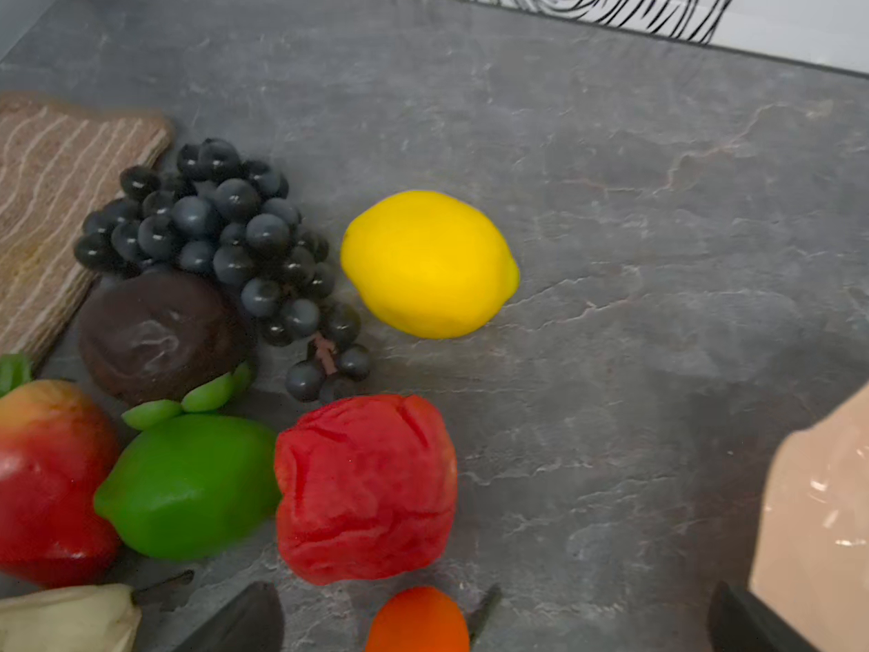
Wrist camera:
A gripper closing on the lemon needs an opening of about 7.3 centimeters.
The depth at the lemon is 21.6 centimeters.
